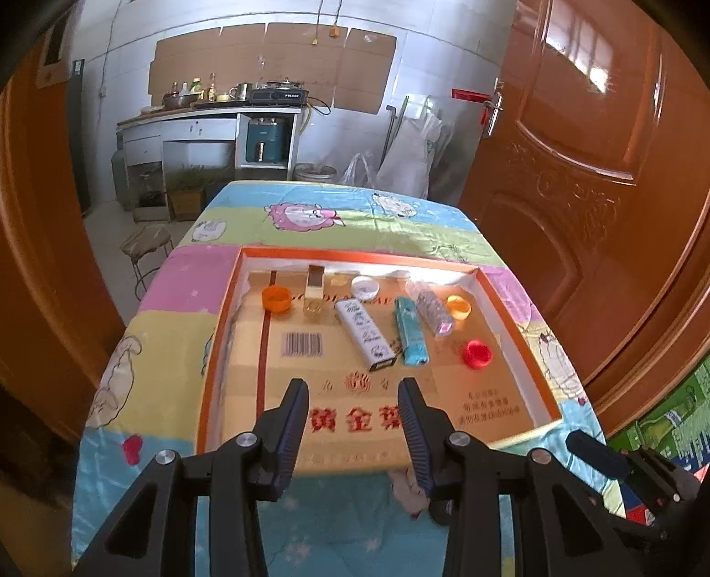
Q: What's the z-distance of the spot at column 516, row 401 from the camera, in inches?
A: Approximately 9.2 inches
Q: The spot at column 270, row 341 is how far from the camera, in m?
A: Approximately 0.231 metres
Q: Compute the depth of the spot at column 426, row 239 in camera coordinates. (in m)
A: Approximately 0.458 metres
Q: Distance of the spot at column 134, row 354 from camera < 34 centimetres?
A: Yes
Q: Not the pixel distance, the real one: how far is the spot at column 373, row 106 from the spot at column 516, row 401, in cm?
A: Approximately 204.6 centimetres
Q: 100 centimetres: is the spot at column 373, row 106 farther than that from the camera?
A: Yes
